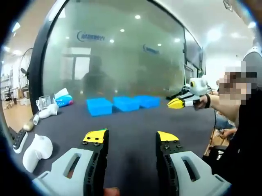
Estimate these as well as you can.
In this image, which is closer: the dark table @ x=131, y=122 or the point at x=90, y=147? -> point at x=90, y=147
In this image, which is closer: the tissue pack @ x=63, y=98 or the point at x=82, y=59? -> tissue pack @ x=63, y=98
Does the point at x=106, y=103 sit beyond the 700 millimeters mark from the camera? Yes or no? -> no
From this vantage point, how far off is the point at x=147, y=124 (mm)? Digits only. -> 387
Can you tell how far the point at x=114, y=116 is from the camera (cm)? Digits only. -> 44.5
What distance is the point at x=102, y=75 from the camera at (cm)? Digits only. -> 65.0
